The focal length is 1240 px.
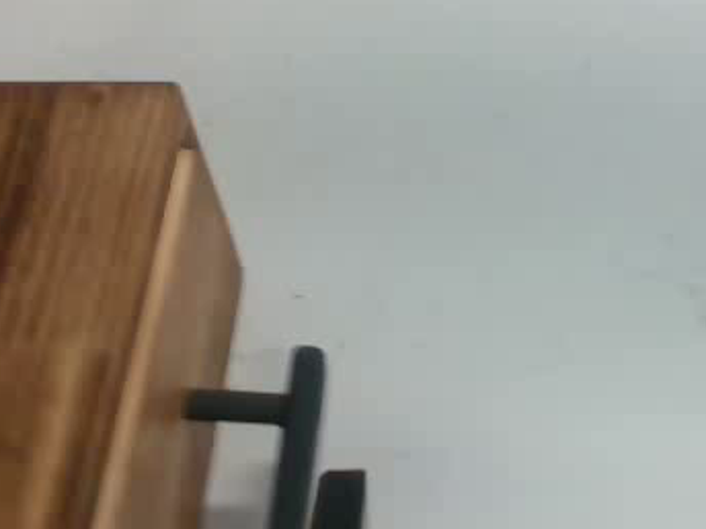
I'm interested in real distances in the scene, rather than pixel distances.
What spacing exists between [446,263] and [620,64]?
164 mm

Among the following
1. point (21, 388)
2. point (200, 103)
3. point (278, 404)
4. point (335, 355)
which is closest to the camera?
point (21, 388)

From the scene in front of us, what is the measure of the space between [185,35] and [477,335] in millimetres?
266

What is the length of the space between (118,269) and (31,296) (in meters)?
0.03

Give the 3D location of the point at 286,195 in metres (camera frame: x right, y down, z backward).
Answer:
(-0.035, -0.036, -0.652)

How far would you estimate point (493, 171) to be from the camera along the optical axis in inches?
25.47

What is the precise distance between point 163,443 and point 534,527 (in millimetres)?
167

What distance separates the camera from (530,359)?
0.58 metres

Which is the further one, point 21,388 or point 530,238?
point 530,238

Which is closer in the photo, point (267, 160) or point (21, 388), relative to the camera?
point (21, 388)

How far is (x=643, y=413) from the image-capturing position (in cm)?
55.8

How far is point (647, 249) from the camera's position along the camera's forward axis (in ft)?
2.00

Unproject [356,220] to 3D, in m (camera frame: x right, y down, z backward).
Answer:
(0.002, -0.023, -0.638)

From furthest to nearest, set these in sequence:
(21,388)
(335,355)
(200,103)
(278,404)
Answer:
1. (200,103)
2. (335,355)
3. (278,404)
4. (21,388)

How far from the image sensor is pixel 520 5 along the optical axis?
71.6cm

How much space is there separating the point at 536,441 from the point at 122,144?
22.3 centimetres

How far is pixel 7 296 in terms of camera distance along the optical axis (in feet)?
1.50

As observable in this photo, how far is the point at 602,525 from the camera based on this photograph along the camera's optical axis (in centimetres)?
52.9

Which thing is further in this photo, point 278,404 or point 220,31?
point 220,31

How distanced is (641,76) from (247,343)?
0.862ft

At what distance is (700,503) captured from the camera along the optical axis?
530mm

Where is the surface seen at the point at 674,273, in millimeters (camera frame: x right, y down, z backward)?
(157, 4, -599)

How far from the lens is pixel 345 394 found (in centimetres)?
57.9
